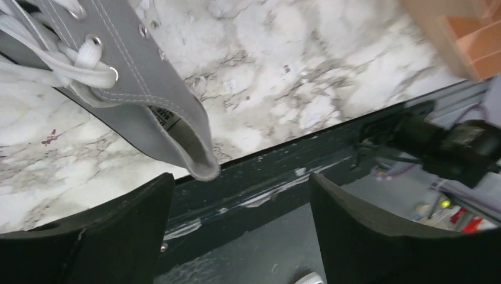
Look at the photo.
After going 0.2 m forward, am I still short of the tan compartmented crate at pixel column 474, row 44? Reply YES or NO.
YES
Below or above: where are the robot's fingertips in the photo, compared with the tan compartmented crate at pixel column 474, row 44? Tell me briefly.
The robot's fingertips appear below the tan compartmented crate at pixel column 474, row 44 in the photo.
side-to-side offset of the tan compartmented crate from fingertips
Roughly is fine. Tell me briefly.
That's 0.34 m right.
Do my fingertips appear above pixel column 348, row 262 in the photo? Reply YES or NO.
YES.
